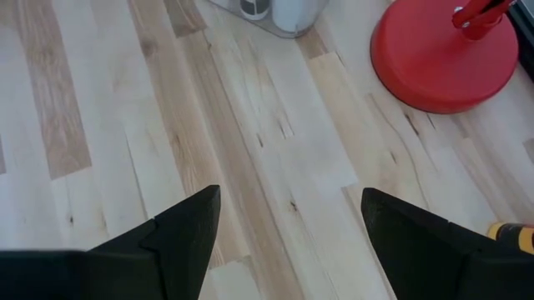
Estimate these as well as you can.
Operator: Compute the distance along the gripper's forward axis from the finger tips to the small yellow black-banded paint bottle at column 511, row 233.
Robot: The fingertips would draw level with the small yellow black-banded paint bottle at column 511, row 233 after a forward move of 10.7 centimeters.
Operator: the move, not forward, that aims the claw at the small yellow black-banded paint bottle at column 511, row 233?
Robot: Before approaching the small yellow black-banded paint bottle at column 511, row 233, the arm must first move 21.1 centimeters right and 10.1 centimeters down.
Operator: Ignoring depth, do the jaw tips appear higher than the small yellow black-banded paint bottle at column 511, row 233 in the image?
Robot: Yes.
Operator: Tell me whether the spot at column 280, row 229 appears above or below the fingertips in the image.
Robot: In the image, the spot at column 280, row 229 is below the fingertips.
